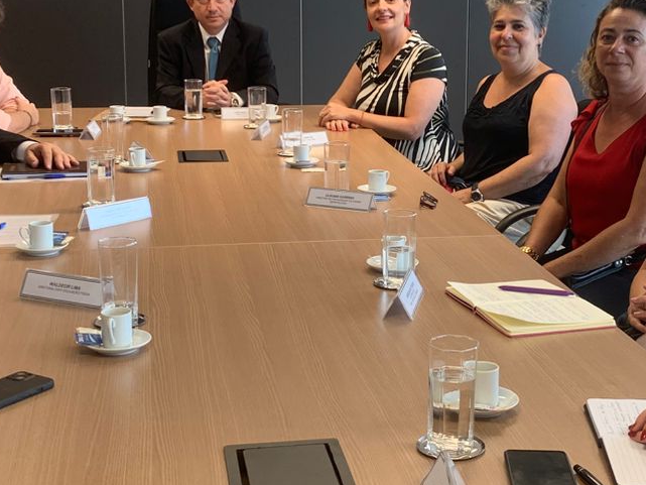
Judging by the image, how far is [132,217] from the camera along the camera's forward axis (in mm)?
3154

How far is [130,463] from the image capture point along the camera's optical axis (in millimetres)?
1614

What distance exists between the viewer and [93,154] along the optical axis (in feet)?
11.0

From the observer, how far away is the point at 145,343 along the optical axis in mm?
2081

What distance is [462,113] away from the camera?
843 centimetres

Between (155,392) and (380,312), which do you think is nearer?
(155,392)

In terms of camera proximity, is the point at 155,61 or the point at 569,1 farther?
the point at 569,1

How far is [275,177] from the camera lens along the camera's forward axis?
3.80m

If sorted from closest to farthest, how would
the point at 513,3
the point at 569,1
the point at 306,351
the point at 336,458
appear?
the point at 336,458 → the point at 306,351 → the point at 513,3 → the point at 569,1

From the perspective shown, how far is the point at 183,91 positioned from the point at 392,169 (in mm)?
1919

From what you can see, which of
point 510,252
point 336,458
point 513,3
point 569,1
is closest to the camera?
point 336,458

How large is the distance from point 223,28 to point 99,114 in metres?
0.81

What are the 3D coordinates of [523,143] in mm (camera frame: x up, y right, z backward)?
(389, 790, -4381)

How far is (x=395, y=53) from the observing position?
5.13 m

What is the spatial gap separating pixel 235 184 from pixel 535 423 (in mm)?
2098

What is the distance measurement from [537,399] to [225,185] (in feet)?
6.58

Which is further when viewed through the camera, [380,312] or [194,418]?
[380,312]

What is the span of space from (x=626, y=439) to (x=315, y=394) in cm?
50

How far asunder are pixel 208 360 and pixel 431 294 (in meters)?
0.61

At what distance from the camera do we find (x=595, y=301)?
3216 millimetres

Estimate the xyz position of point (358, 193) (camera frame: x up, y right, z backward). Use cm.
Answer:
(15, 11, -341)

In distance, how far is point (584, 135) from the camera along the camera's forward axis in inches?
142

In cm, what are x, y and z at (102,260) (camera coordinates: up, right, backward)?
(-3, -40, -212)
